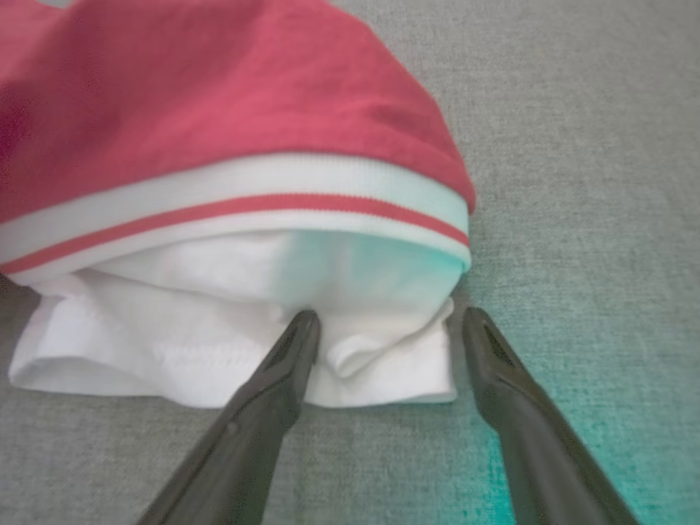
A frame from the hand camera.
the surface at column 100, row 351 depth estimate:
9 cm
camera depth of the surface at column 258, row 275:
9 cm
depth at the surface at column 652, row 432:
8 cm
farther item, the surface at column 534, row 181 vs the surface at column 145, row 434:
the surface at column 534, row 181
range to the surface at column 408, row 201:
8 cm
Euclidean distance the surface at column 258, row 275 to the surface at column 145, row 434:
5 cm
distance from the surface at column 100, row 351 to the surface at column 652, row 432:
14 cm
